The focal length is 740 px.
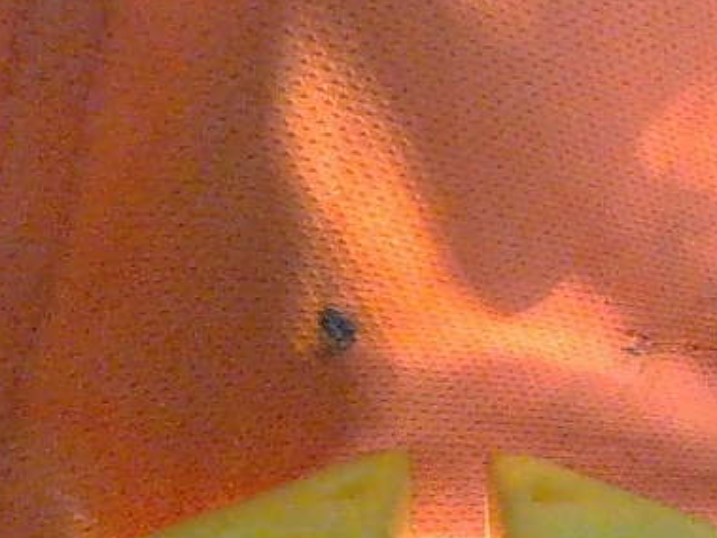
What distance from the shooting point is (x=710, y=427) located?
13.0cm

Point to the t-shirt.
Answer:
[549,108]

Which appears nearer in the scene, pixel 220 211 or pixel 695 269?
pixel 220 211

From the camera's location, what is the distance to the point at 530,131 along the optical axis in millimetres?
100

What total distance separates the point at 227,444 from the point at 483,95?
57mm

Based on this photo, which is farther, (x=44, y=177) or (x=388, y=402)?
(x=388, y=402)

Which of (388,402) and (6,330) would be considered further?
(388,402)

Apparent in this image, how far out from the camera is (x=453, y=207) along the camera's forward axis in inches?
3.95

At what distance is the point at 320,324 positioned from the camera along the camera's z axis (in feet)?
0.33

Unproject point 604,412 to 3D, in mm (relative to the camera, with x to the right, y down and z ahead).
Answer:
(41, 24, 121)

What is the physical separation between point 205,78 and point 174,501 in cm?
5.4

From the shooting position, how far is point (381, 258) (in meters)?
0.10

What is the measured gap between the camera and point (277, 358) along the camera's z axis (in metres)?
0.10

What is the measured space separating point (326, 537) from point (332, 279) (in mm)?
35

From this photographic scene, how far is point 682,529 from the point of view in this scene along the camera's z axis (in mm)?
68

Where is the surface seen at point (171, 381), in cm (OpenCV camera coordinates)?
(-2.3, 1.4, 9.6)

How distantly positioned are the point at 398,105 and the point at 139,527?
0.06m

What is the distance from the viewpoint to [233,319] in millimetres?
96
